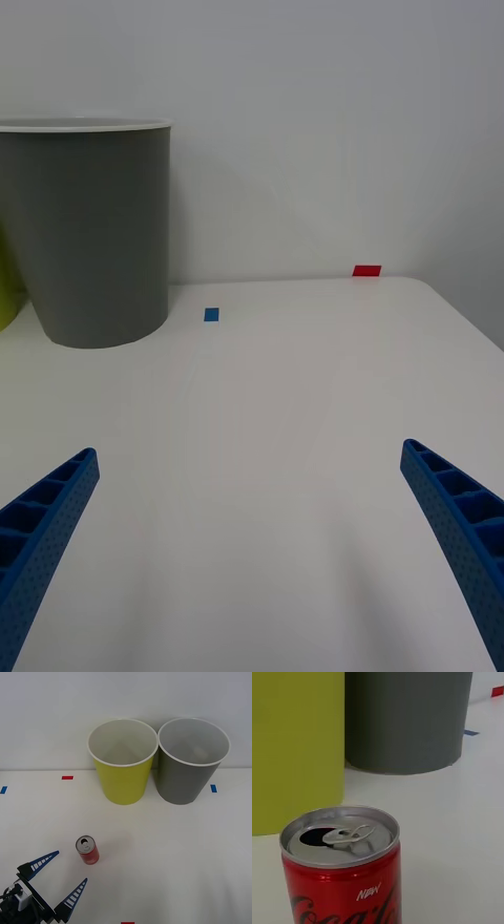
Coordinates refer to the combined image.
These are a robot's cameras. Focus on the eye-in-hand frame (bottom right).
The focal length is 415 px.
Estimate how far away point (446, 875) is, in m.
0.321
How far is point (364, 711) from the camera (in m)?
0.482
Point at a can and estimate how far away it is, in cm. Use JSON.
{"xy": [344, 915], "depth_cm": 17.0}
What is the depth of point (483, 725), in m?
0.669
